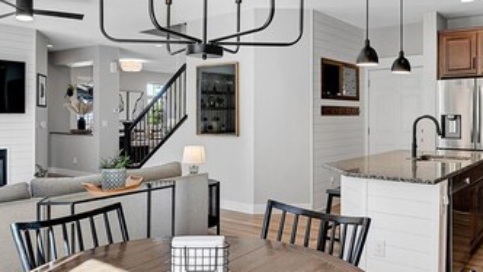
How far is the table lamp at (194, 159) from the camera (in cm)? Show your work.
Opposite edges: (193, 144), (193, 174)
Actual size ≈ 29.5 cm
Apparent size = 174 − 144 = 30 px
Focal length ≈ 470 px
Depth = focal length × actual size / apparent size = 470 × 29.5 / 30 = 462.2 cm
